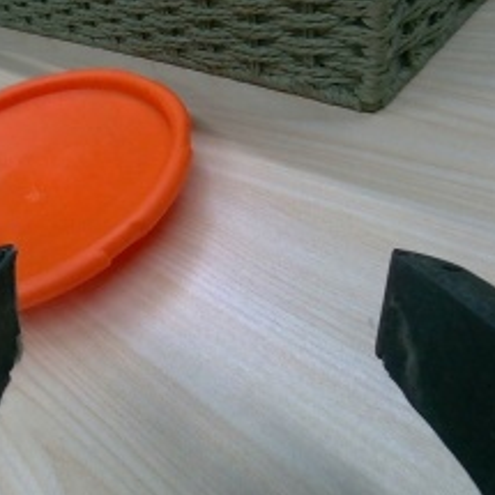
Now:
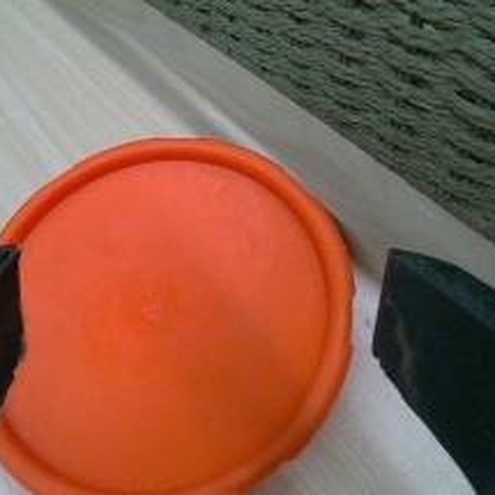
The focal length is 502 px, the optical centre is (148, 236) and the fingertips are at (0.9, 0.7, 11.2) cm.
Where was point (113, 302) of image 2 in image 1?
out of view
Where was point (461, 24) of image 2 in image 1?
out of view
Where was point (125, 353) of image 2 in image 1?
[11, 226]
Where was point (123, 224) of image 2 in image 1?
[1, 147]
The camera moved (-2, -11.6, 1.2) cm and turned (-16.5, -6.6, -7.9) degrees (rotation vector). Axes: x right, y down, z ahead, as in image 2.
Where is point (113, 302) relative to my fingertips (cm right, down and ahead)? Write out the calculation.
Match in image 1: out of view, so can't triangulate
Estimated depth: about 20.3 cm
Right of the camera = (x - centre x) * depth / focal length = (113 - 148) * 20.3 / 502 = -1.4 cm
Down from the camera = (y - centre y) * depth / focal length = (302 - 236) * 20.3 / 502 = 2.7 cm
From the fingertips = (right, down, depth) - fingertips = (-1.4, 2.7, 20.3) - (0.9, 0.7, 11.2) = (-2.3, 2.0, 9.1) cm
Is that point where the fingertips would close? no
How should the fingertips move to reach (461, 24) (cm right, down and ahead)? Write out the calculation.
Match in image 1: out of view, so can't triangulate
Estimated depth: about 13.8 cm
Right of the camera = (x - centre x) * depth / focal length = (461 - 148) * 13.8 / 502 = 8.6 cm
Down from the camera = (y - centre y) * depth / focal length = (24 - 236) * 13.8 / 502 = -5.8 cm
From the fingertips = (right, down, depth) - fingertips = (8.6, -5.8, 13.8) - (0.9, 0.7, 11.2) = (7.7, -6.5, 2.6) cm
Is that point where the fingertips would close? no
